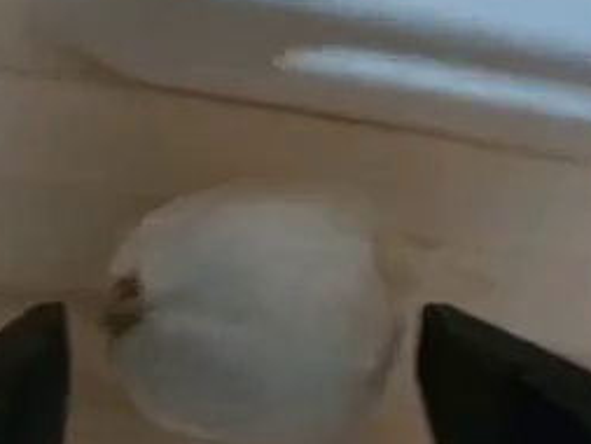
What's the distance to the spot at x=430, y=421 from the camera position? Answer in a sentence. It's about 106 mm away.
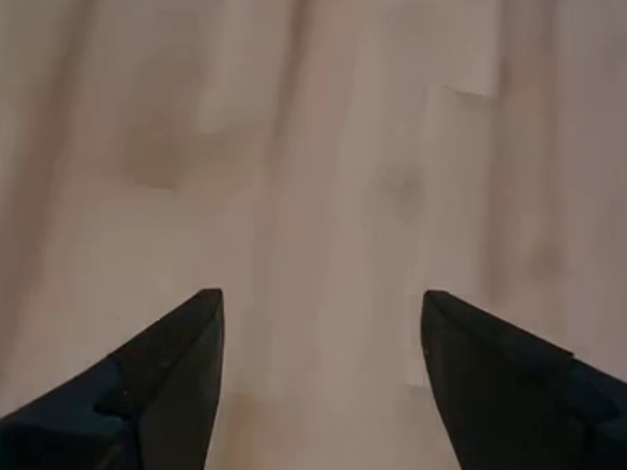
What's the distance to the spot at x=9, y=160 from the camera position? Answer in a sentence. It's about 287 mm away.
